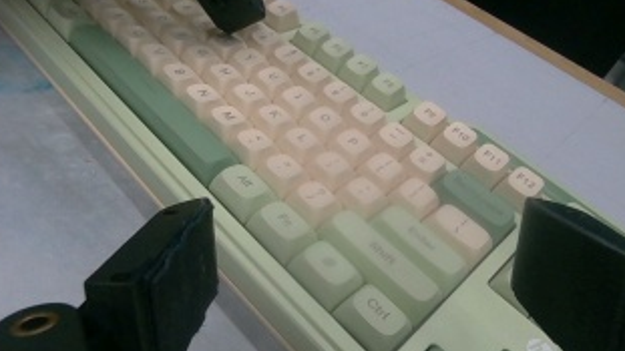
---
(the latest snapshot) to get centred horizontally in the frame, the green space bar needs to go right.
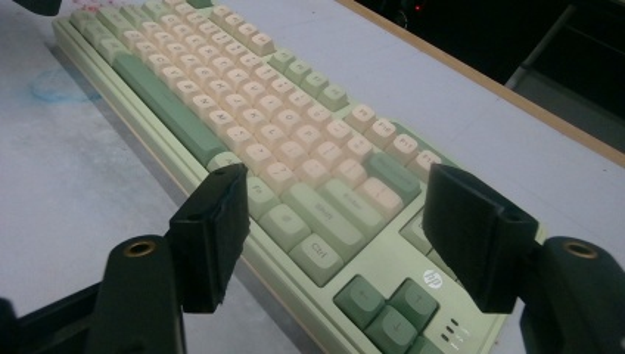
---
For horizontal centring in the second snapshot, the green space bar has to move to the right.
